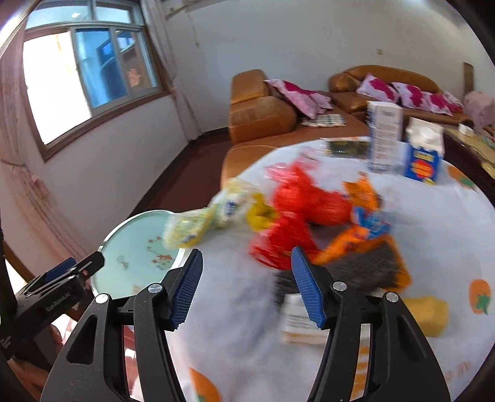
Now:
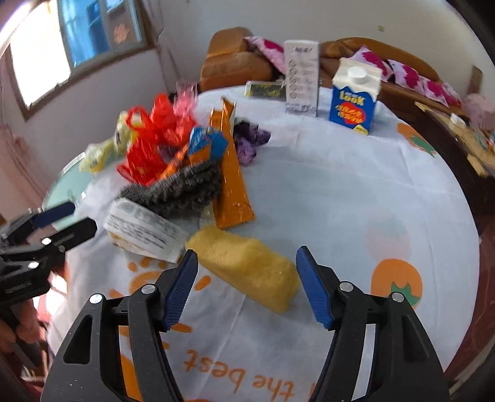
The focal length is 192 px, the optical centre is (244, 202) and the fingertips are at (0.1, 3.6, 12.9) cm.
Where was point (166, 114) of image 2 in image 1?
[303, 187]
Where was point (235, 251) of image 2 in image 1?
[426, 309]
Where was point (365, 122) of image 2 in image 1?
[432, 175]
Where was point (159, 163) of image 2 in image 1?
[310, 244]
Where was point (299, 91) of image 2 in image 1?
[383, 152]
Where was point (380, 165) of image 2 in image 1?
[453, 213]
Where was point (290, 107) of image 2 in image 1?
[375, 167]
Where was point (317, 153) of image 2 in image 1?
[416, 213]
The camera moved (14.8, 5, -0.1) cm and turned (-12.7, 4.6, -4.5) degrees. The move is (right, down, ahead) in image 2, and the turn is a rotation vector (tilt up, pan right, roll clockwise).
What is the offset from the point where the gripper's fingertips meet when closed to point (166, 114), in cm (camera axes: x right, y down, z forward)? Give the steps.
In image 1: (303, 187)
Lens distortion: too large to triangulate
Depth by eye ≈ 19.0 cm
Right of the camera ≈ -9.1 cm
Down from the camera ≈ -10.2 cm
Offset = (right, down, depth) - fingertips = (-9.1, -10.2, 19.0) - (0.1, 3.6, 12.9) = (-9.2, -13.8, 6.1) cm
Would closing now pinch that exact spot? no
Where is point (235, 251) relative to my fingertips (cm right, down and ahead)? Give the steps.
In image 1: (426, 309)
Lens distortion: too large to triangulate
Depth by eye ≈ 11.9 cm
Right of the camera = (x - centre x) * depth / focal length = (235 - 244) * 11.9 / 192 = -0.6 cm
Down from the camera = (y - centre y) * depth / focal length = (251 - 202) * 11.9 / 192 = 3.0 cm
Offset = (right, down, depth) - fingertips = (-0.6, 3.0, 11.9) - (0.1, 3.6, 12.9) = (-0.7, -0.6, -1.0) cm
Would closing now pinch that exact spot? yes
